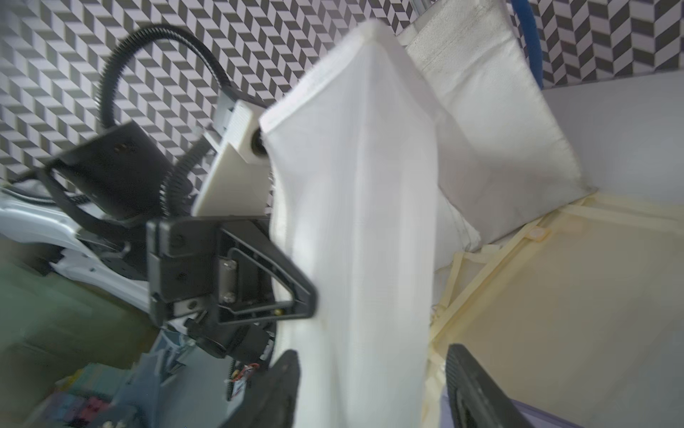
Looking through the camera, pixel x=480, y=259 is about 0.304 m away.
The camera depth at pixel x=637, y=122 is 0.292 m.
Compared with pixel x=441, y=64, pixel x=197, y=31 is farther from the lens by 0.272 m.
Measured from the camera, pixel x=415, y=46 is 0.221 m away.
Measured from the camera, pixel x=430, y=18 is 0.210 m away.
The camera is separated from pixel x=457, y=264 by 0.321 m.
